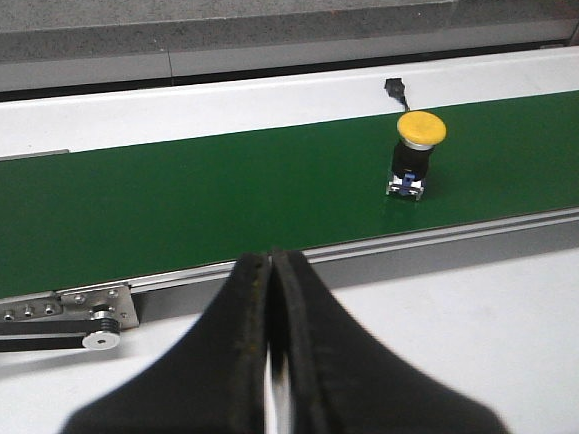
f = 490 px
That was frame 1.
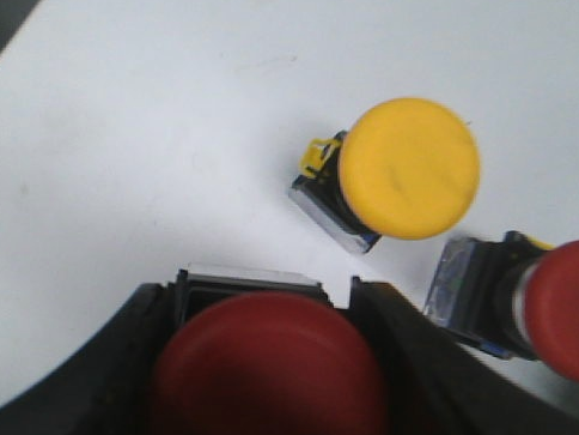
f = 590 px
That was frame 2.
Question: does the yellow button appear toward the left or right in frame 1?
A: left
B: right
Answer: B: right

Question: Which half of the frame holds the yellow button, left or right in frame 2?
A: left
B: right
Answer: B: right

